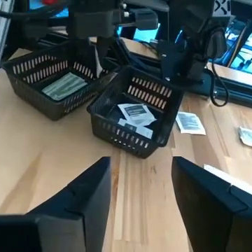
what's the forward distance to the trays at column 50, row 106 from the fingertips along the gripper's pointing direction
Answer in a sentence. That'd be 21.5 centimetres.
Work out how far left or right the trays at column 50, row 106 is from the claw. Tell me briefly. From here, 11.5 centimetres left.
